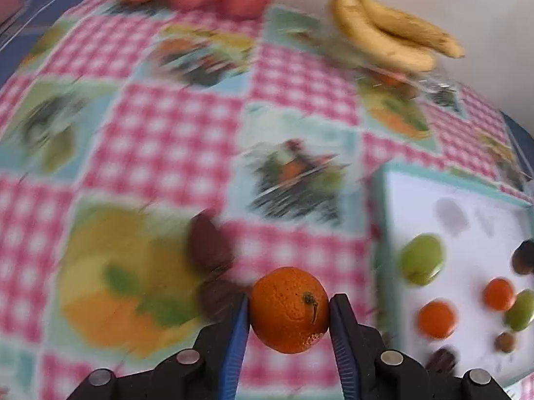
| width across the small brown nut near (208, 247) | 2.9 centimetres. |
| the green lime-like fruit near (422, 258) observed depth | 22.6 centimetres. |
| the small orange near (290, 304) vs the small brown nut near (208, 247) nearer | The small orange. |
